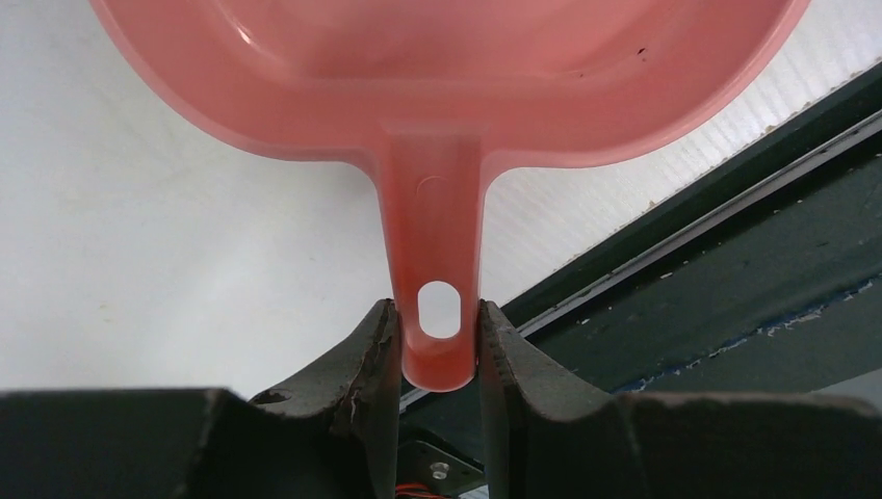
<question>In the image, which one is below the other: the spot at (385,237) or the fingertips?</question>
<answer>The fingertips.</answer>
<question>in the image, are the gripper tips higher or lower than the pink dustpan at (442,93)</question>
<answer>Lower.</answer>
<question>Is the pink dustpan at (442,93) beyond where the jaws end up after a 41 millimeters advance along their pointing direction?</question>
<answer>No.</answer>
